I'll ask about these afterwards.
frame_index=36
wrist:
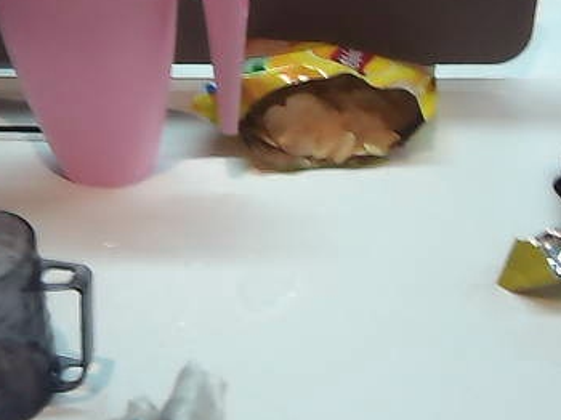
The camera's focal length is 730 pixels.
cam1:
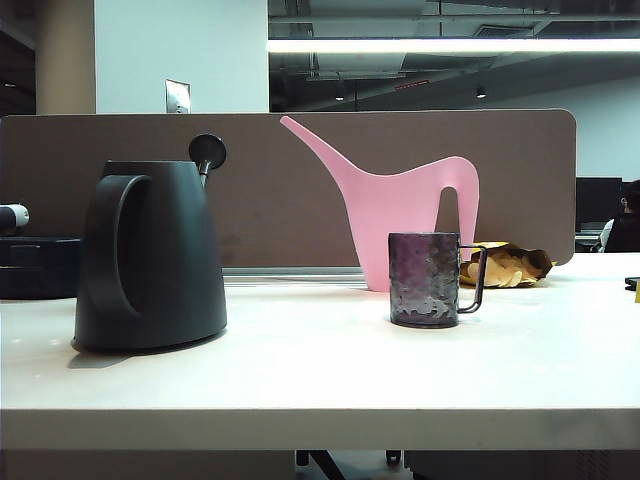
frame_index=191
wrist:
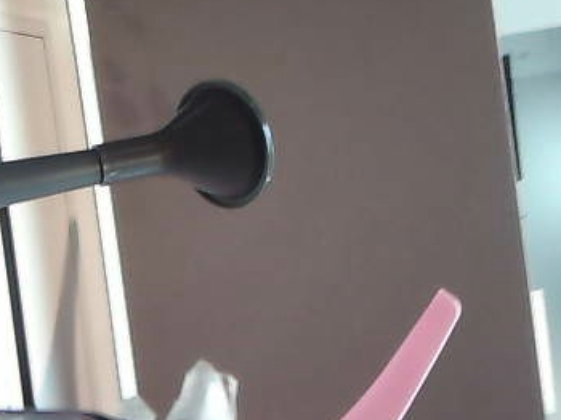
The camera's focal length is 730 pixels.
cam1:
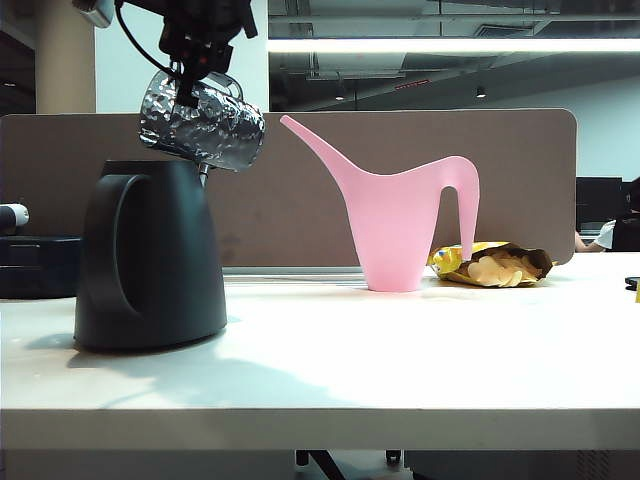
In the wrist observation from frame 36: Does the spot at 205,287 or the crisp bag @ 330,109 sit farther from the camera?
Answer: crisp bag @ 330,109
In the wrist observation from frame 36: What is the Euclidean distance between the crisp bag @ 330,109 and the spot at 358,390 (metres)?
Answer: 0.297
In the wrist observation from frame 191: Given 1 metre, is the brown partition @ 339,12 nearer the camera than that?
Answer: yes
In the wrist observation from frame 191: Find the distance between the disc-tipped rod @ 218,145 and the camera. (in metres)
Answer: 0.305
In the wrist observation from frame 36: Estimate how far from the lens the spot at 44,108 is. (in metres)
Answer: 0.571
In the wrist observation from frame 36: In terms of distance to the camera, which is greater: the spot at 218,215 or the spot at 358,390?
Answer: spot at 218,215
